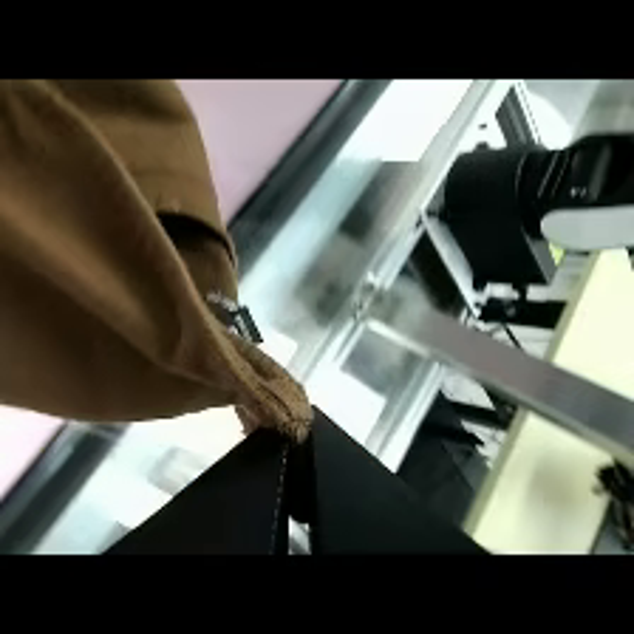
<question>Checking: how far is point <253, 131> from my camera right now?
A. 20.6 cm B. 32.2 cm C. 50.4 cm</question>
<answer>C. 50.4 cm</answer>
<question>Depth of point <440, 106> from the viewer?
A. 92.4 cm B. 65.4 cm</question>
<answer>B. 65.4 cm</answer>
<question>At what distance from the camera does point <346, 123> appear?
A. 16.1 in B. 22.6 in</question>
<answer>B. 22.6 in</answer>
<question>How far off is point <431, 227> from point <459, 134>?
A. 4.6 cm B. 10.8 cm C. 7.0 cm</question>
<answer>B. 10.8 cm</answer>
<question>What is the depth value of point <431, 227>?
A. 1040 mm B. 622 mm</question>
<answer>B. 622 mm</answer>
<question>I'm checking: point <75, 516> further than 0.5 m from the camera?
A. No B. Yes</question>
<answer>A. No</answer>
